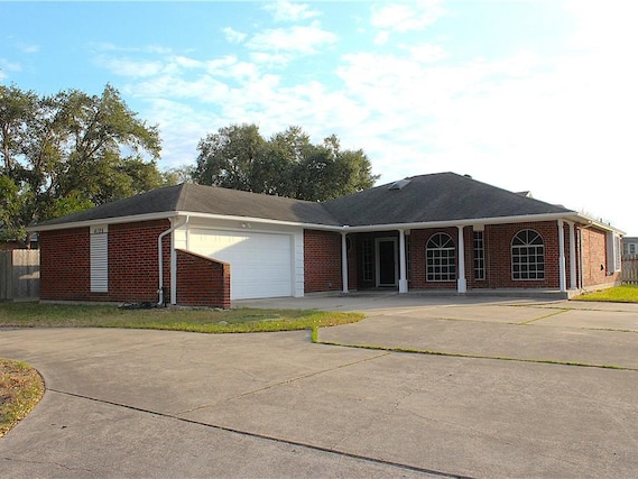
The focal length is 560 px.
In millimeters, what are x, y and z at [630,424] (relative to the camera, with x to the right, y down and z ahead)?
(2552, 1515, 4525)

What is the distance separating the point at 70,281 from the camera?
61.0ft

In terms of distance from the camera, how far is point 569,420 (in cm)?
468

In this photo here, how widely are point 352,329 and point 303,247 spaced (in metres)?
9.89

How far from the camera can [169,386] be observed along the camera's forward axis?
6.20 meters

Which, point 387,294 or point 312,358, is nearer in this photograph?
point 312,358

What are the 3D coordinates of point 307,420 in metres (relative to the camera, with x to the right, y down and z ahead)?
(-0.10, 1.56, 4.83)

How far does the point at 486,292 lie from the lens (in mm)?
18604

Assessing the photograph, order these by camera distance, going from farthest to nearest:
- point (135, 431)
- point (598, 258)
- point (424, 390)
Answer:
point (598, 258)
point (424, 390)
point (135, 431)

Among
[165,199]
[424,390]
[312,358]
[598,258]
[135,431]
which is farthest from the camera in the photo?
[598,258]

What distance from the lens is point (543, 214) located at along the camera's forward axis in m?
17.1

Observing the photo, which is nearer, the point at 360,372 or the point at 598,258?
the point at 360,372

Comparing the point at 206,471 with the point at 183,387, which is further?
the point at 183,387

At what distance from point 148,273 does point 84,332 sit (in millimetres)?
5212

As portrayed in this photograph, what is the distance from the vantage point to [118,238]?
17.1 meters

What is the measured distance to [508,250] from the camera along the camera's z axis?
18899 millimetres

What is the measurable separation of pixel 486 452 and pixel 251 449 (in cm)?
171

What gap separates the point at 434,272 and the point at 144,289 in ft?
33.4

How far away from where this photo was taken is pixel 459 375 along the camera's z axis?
6.41 metres

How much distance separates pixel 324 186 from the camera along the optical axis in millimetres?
39594

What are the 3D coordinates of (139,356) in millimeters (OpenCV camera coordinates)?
(-2590, 1684, 8135)

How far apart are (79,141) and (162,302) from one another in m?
19.0

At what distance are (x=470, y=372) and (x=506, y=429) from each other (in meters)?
2.06
